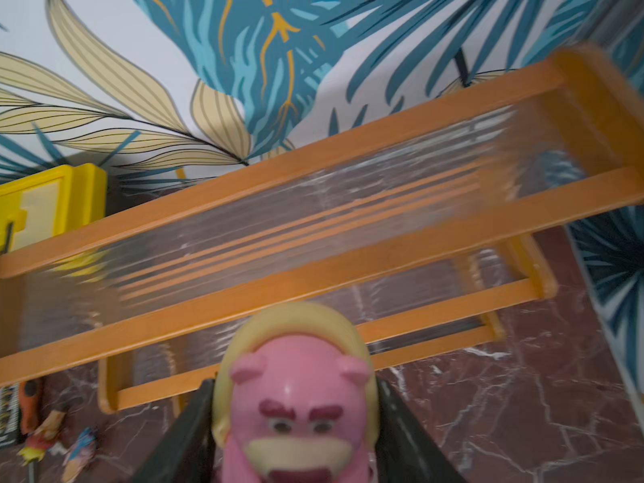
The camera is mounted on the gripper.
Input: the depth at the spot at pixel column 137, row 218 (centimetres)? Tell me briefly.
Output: Roughly 20.8 cm from the viewpoint.
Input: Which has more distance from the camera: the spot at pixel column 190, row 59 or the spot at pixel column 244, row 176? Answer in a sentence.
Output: The spot at pixel column 190, row 59 is farther.
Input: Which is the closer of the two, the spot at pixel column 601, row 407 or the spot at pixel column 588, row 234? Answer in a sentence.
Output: The spot at pixel column 601, row 407 is closer to the camera.
